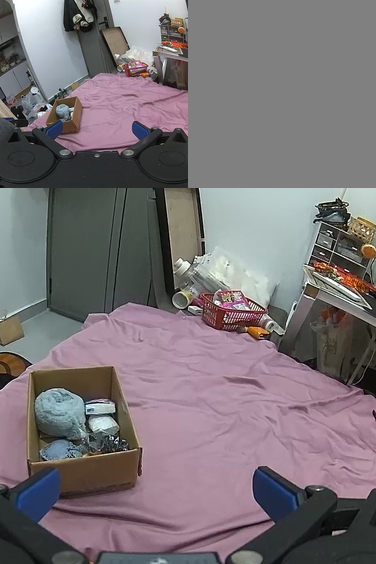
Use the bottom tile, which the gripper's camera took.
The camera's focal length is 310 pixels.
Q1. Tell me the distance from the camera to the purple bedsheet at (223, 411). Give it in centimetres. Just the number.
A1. 63

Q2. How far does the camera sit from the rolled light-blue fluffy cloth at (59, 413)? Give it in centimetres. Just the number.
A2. 46

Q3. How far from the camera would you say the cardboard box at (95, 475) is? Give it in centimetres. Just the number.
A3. 40

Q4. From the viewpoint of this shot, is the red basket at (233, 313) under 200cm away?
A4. Yes

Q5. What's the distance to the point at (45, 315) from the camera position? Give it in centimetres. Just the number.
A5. 177

